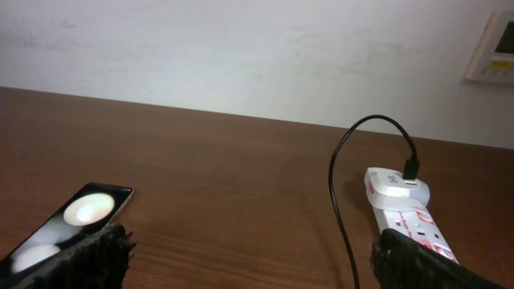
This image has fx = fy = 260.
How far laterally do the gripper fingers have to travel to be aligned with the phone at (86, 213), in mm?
Left 211 millimetres
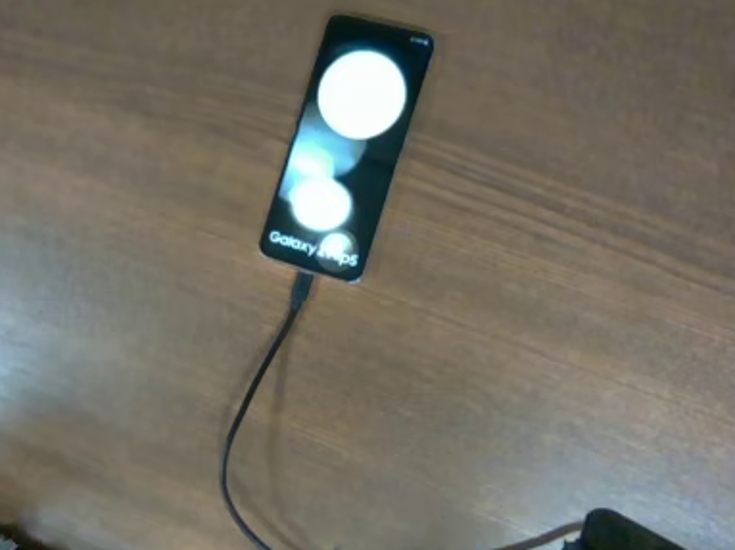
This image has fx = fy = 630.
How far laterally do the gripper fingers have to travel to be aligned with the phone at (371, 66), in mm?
Right 55 millimetres
